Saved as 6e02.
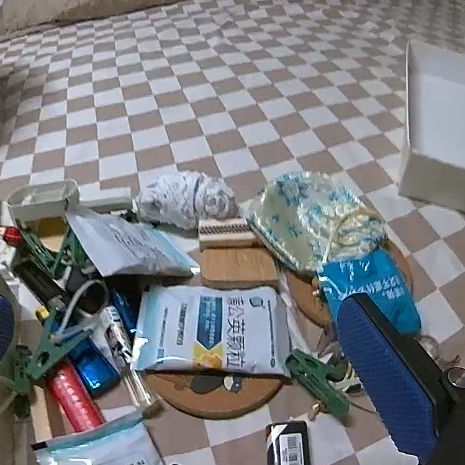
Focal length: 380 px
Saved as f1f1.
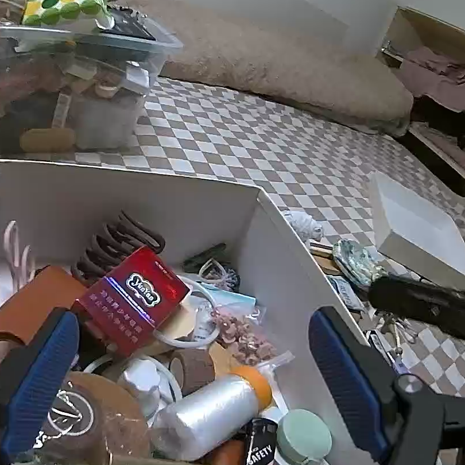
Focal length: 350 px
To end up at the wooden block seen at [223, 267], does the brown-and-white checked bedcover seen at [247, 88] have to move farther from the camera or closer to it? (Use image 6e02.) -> Closer.
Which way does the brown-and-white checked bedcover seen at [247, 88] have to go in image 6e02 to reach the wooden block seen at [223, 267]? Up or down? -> Down.
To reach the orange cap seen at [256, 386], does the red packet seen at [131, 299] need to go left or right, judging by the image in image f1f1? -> Right.
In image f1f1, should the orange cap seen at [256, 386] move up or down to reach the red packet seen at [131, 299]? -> Up.
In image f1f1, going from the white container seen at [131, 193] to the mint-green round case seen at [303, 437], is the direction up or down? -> Down.
